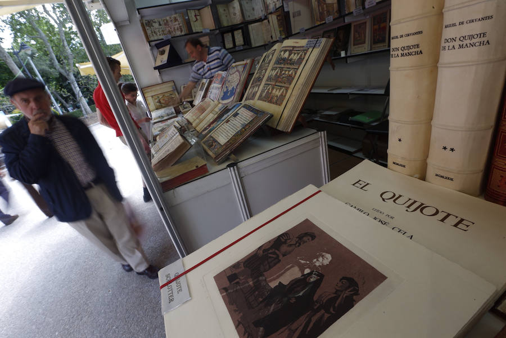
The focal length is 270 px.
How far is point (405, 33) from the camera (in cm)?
108.5
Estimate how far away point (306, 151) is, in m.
2.17
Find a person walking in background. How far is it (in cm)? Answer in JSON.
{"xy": [110, 116], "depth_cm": 281.0}
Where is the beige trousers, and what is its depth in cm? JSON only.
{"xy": [111, 229], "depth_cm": 238.5}
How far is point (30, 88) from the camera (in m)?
1.69
